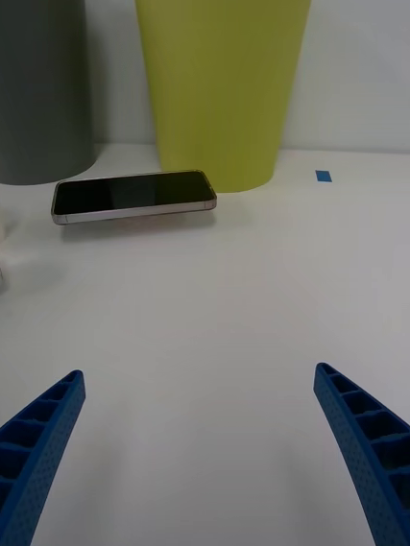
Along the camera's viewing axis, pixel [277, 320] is 29.6 centimeters out.
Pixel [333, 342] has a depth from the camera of 27.8 centimeters.
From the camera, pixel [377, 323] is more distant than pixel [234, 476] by 9.1 centimeters.
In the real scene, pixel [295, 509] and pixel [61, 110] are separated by 47.4 centimeters, point to point.
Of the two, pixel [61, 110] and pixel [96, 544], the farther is pixel [61, 110].
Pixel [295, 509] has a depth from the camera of 19.0 centimeters.
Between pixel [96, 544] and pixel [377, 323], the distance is 23.6 centimeters.
